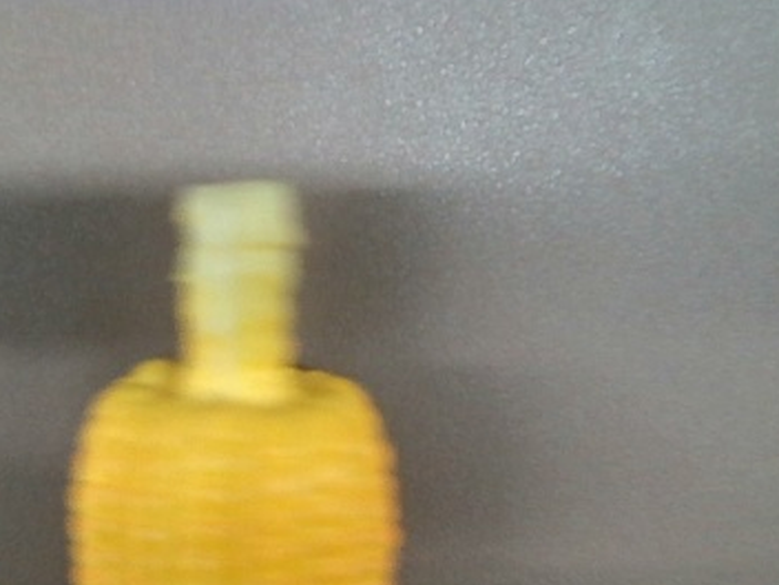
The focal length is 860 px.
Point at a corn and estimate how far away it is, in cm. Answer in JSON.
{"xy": [235, 535], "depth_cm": 11.8}
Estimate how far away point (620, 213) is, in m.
0.144
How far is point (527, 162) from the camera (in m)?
0.142
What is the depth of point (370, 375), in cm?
15.0
